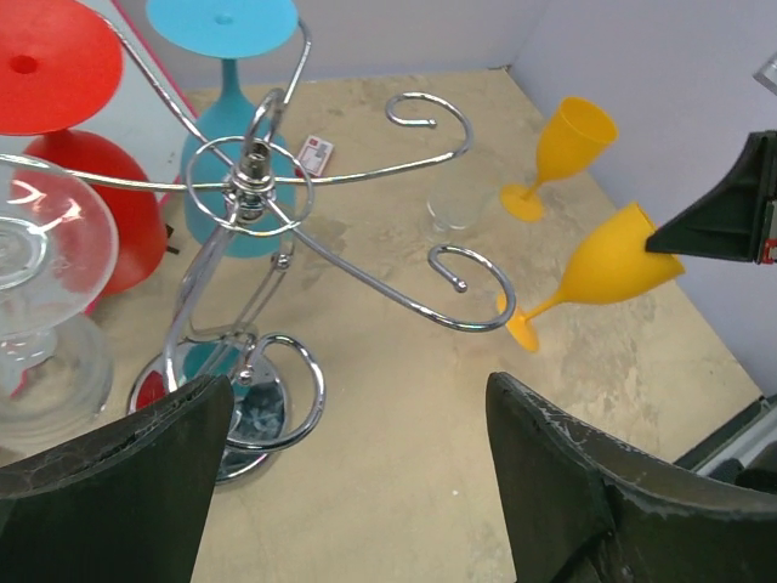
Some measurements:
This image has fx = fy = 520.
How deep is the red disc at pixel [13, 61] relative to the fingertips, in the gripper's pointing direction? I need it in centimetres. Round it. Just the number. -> 13
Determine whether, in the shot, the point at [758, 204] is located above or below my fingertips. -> above
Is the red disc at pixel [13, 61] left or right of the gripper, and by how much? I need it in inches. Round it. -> 6 left
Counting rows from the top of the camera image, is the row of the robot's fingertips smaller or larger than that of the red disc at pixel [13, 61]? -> larger
